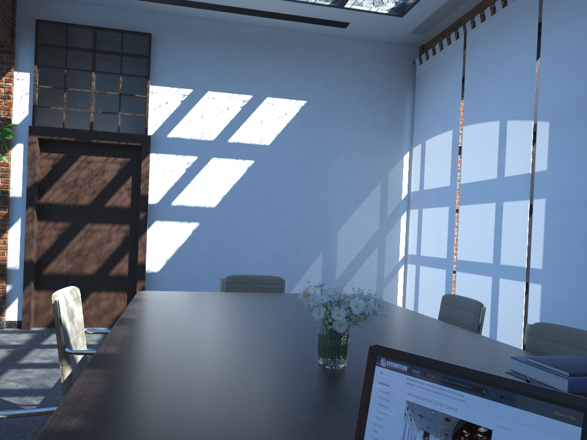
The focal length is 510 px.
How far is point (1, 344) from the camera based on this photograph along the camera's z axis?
5.32 meters

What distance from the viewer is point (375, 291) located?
7115 millimetres

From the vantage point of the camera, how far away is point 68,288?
2.88m

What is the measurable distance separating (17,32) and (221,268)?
147 inches

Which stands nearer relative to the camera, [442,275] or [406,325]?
[406,325]

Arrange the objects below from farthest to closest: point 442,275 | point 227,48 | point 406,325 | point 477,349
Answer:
point 227,48
point 442,275
point 406,325
point 477,349

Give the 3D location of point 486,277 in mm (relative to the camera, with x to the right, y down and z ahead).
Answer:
(2003, 387, 5259)

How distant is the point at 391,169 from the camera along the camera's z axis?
23.4 feet

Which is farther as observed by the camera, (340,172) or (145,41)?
(340,172)

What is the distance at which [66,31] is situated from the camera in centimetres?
612

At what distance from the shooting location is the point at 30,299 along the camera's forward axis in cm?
607

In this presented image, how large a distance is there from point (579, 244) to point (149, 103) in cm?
504

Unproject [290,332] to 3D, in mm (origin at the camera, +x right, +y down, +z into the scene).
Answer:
(-15, 444, 2440)

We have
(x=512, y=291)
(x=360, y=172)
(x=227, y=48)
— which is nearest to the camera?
(x=512, y=291)

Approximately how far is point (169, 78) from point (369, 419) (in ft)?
20.6

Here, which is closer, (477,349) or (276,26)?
(477,349)

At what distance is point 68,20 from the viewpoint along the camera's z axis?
618 cm

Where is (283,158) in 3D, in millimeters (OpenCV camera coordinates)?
(-134, -1087, 6791)

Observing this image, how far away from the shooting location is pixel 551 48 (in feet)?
14.6

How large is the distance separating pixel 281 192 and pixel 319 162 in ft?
2.20

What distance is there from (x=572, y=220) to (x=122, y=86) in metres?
5.19

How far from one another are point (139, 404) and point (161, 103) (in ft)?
18.6

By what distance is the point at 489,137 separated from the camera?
5318mm
